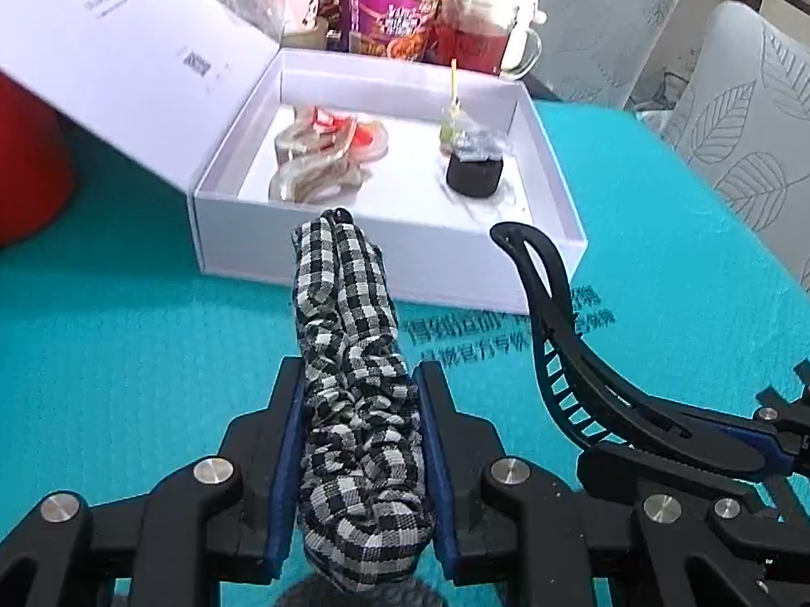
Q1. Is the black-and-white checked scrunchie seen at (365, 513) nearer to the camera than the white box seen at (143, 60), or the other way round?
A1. black-and-white checked scrunchie

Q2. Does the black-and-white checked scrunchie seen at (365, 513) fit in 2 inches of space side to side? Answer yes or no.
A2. yes

